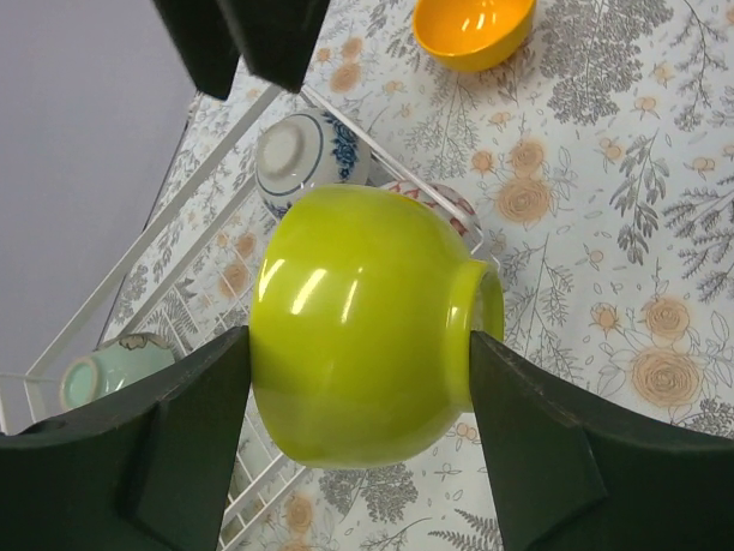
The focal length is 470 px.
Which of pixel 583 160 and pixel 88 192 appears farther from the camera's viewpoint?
pixel 88 192

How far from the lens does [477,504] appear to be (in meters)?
0.345

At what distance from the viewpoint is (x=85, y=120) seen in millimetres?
562

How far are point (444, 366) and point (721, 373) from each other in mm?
267

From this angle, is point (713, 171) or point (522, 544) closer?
point (522, 544)

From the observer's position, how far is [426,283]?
5.60 inches

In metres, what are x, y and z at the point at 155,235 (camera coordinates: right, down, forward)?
(-0.204, -0.038, 0.452)

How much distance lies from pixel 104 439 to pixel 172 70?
0.700 meters

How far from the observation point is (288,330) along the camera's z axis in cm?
13.6

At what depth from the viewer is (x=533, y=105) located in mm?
423

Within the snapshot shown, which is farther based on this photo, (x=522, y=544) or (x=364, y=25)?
(x=364, y=25)

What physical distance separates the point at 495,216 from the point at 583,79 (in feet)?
0.467

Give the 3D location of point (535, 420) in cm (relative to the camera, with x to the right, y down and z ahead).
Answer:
(3.2, 2.8, 9.0)

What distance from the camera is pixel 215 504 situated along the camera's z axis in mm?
111

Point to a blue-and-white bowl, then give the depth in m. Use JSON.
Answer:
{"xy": [307, 148], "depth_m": 0.389}

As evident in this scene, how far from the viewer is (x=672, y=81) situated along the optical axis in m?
0.375

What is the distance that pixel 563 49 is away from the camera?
427 millimetres

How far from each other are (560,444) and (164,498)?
0.071m
